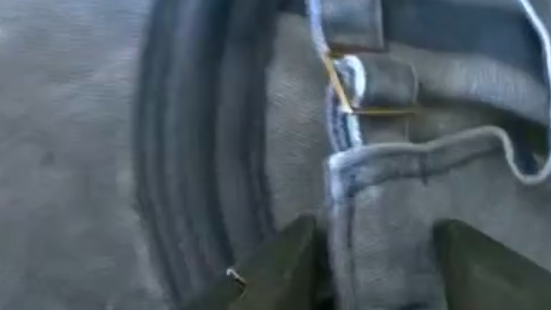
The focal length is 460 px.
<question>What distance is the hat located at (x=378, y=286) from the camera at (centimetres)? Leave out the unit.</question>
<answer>9.7</answer>
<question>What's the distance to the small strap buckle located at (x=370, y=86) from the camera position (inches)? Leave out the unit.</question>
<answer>4.0</answer>
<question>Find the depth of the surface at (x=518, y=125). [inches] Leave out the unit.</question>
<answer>4.2</answer>
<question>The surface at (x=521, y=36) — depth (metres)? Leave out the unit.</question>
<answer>0.110</answer>
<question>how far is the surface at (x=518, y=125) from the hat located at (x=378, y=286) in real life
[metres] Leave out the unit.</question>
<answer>0.053</answer>
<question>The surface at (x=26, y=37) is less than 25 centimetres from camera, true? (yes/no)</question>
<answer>yes</answer>
